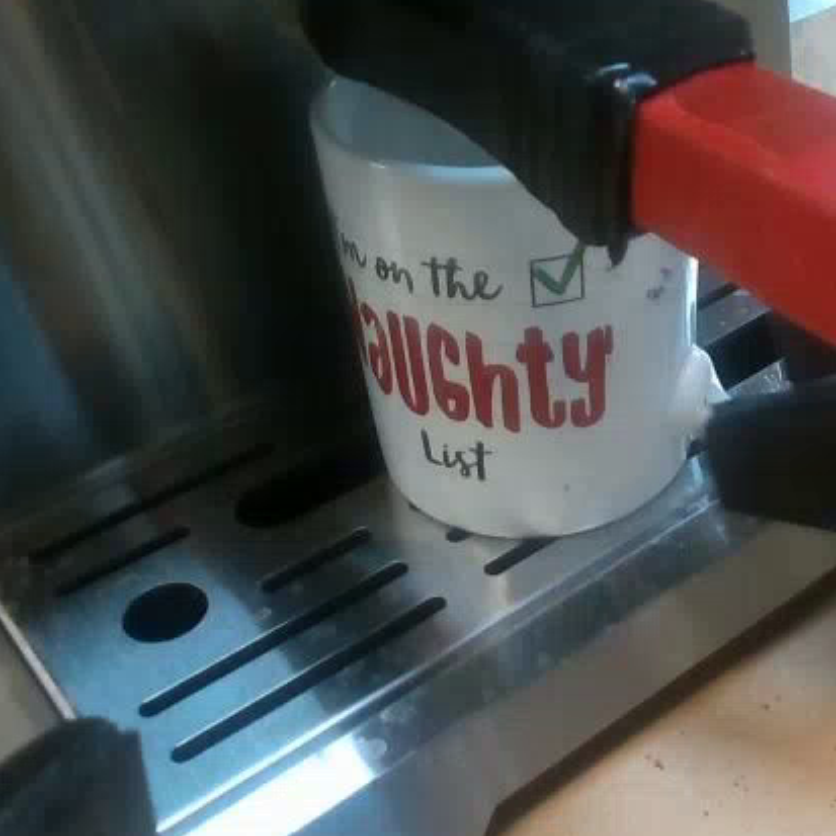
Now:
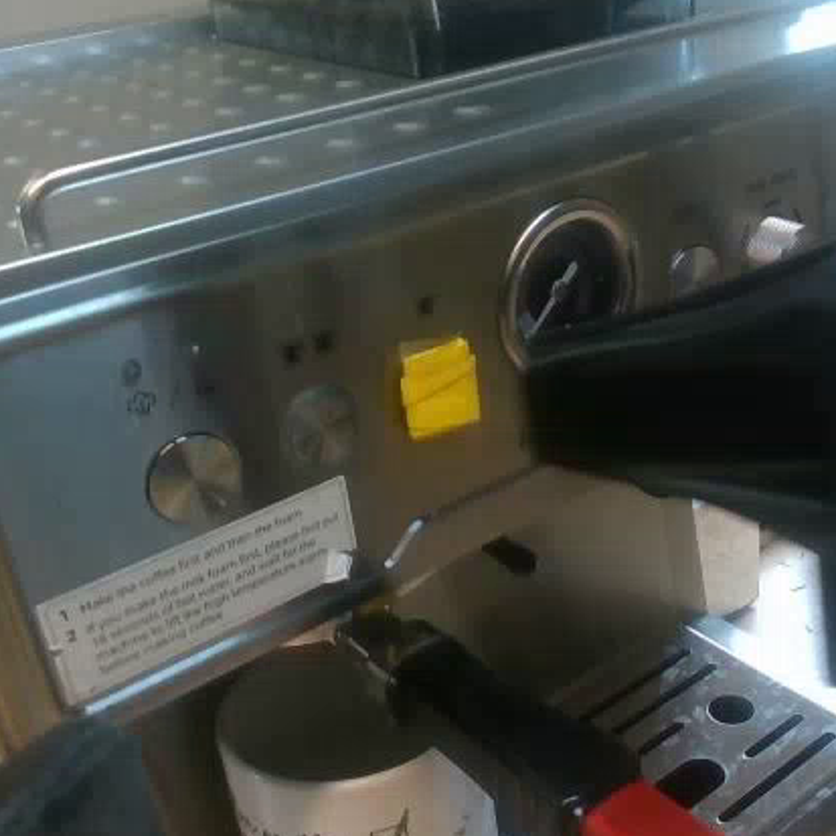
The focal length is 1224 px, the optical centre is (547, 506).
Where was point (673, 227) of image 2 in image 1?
out of view
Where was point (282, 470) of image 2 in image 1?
out of view
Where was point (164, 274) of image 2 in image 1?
out of view
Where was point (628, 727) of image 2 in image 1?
hidden
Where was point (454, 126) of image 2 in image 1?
out of view
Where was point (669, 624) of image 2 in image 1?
hidden
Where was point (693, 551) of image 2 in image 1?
[782, 61]
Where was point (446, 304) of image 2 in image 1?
out of view
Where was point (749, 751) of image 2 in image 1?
out of view
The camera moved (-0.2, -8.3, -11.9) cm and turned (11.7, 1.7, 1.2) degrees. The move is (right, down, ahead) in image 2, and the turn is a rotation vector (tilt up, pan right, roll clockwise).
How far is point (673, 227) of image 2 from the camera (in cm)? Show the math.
In image 1: out of view, so can't triangulate
Estimated depth ≈ 31.1 cm
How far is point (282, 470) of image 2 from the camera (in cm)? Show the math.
In image 1: out of view, so can't triangulate
Estimated depth ≈ 25.8 cm
